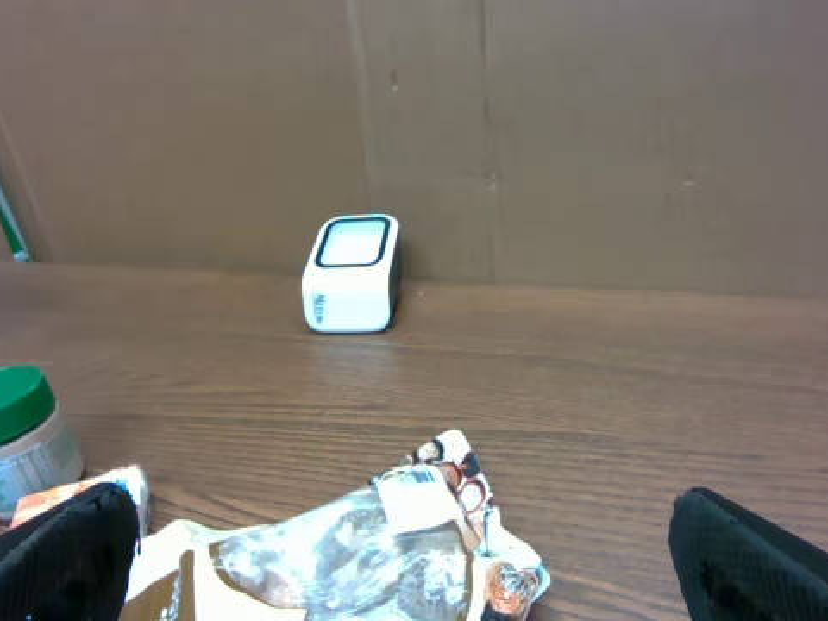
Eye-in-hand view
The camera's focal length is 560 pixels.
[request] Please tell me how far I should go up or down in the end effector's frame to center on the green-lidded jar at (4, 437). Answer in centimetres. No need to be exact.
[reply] The TCP, moving up or down in the gripper's frame to center on the green-lidded jar at (4, 437), needs to go 14 centimetres down.
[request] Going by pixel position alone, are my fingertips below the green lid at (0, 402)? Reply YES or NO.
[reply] YES.
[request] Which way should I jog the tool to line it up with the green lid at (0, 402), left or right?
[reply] Relative to my fingers, the green lid at (0, 402) is on my left.
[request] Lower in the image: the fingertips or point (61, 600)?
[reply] Point (61, 600) is lower in the image.
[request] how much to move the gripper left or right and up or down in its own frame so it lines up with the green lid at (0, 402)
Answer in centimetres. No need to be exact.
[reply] In gripper coordinates, pointing the fingers straight at the green lid at (0, 402) calls for a shift of 26 centimetres left and 13 centimetres down.
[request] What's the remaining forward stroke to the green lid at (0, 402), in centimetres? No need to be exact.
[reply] To be level with the green lid at (0, 402), the gripper must still advance 22 centimetres.
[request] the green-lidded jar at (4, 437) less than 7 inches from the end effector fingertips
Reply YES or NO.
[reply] NO
